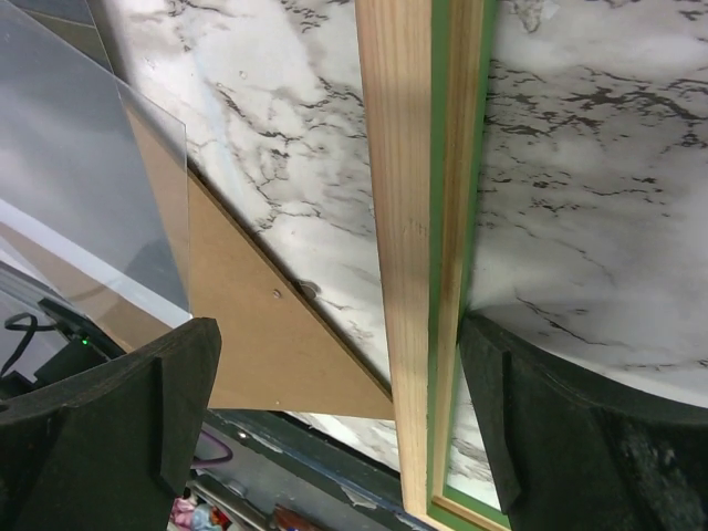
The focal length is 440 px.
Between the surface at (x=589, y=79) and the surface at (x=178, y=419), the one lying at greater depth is the surface at (x=178, y=419).
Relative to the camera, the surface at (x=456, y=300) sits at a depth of thirteen centimetres.
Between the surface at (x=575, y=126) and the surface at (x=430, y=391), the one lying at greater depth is the surface at (x=430, y=391).
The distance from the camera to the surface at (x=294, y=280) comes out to nineteen centimetres.
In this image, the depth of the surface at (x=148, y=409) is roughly ten centimetres.
